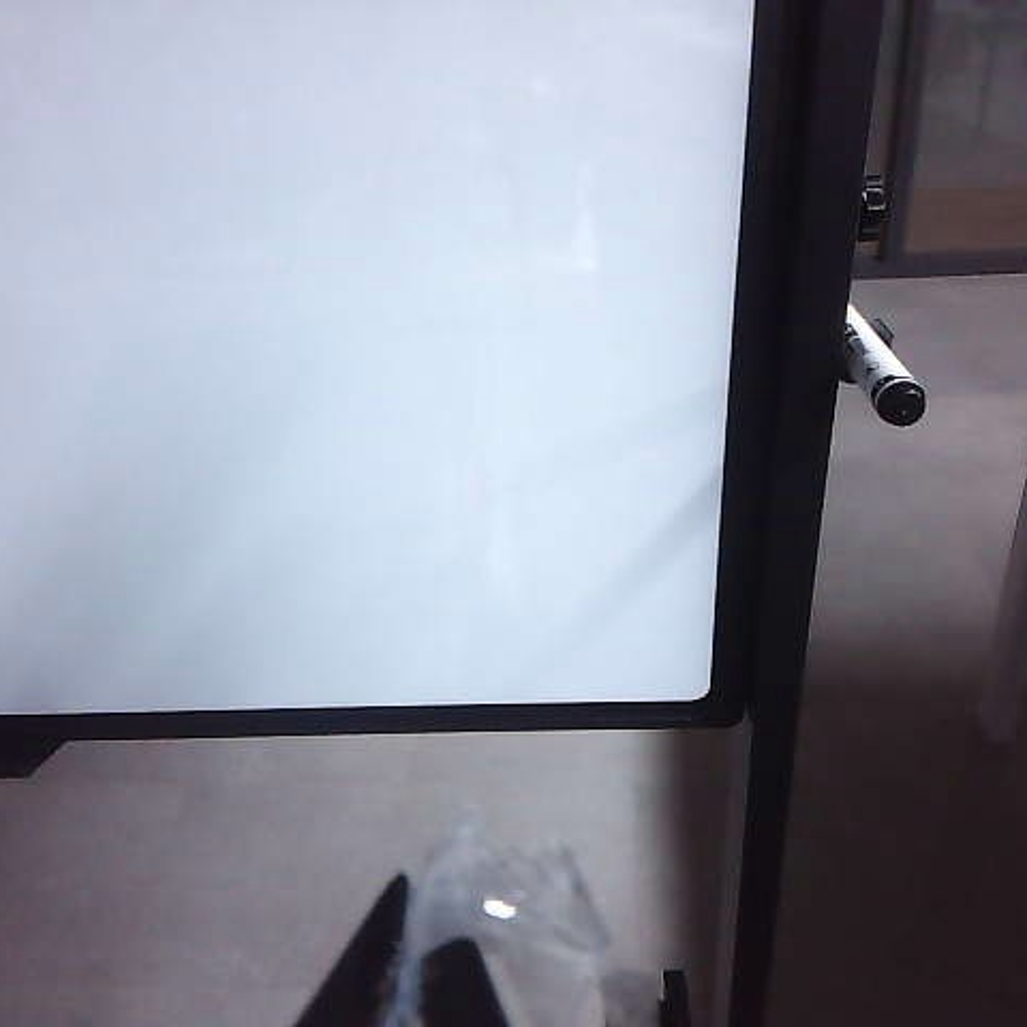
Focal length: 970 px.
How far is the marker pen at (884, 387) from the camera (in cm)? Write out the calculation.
Actual size ≈ 4.6 cm
Edges: (845, 321), (908, 426)
Size in the image = √((908 - 845)² + (426 - 321)²) = 122 px
Depth = focal length · actual size / size in the image = 970 · 4.6 / 122 = 36.6 cm
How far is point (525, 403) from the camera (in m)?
0.383
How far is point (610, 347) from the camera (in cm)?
37.1
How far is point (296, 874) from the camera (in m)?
1.245
